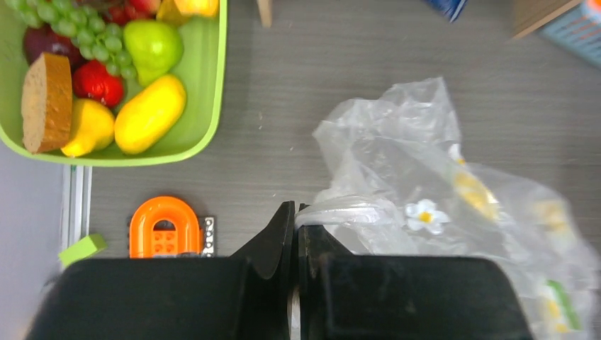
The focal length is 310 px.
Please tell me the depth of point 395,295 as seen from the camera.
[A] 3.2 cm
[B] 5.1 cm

A

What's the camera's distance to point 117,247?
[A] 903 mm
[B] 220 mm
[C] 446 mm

C

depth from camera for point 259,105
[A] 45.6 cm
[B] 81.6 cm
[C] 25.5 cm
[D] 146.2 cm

A

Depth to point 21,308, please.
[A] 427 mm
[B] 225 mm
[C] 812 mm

A

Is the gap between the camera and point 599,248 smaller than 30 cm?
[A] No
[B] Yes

A

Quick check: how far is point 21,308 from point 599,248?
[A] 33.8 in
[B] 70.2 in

A

